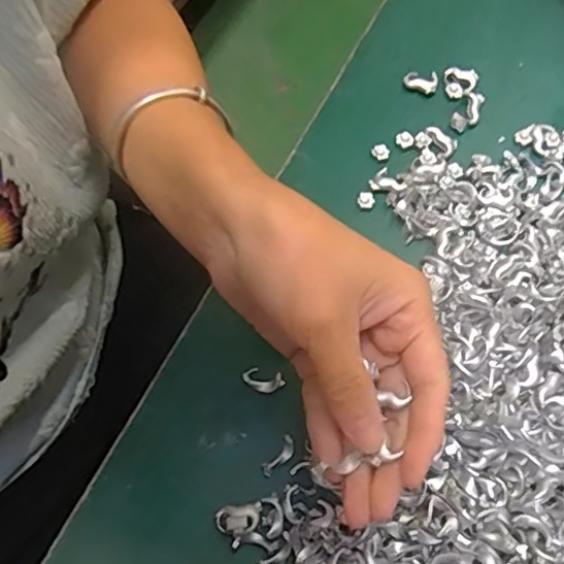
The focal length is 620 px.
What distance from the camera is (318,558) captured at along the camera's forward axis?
252 millimetres

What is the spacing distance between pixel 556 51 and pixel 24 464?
16.15 inches

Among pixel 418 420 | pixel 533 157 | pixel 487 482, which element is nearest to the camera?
pixel 418 420

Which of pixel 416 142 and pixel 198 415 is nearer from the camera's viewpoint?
pixel 198 415

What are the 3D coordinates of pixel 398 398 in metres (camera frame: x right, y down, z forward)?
(0.046, 0.046, 0.236)

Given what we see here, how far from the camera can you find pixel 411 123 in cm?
35.8

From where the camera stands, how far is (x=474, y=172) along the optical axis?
340 millimetres

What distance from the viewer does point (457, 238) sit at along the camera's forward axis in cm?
31.9

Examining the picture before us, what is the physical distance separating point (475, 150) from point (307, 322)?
186mm

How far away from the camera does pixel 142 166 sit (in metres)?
0.29

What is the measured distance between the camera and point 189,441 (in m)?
0.29

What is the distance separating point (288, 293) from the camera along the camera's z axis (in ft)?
0.74

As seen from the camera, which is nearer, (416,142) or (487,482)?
(487,482)

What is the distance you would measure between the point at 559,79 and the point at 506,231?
117mm

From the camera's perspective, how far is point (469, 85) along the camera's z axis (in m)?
0.36

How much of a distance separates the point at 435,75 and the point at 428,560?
0.895 feet

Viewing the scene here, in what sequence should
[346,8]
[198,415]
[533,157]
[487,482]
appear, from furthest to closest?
[346,8], [533,157], [198,415], [487,482]

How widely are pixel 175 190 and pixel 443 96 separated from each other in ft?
0.61

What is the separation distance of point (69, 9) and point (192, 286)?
0.20 meters

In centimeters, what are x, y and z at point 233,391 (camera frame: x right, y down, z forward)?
(-2.3, 5.4, 30.2)

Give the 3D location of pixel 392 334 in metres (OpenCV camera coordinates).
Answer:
(0.043, 0.021, 0.238)

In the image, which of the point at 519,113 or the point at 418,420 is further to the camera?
the point at 519,113

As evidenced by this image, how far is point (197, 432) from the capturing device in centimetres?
29.6
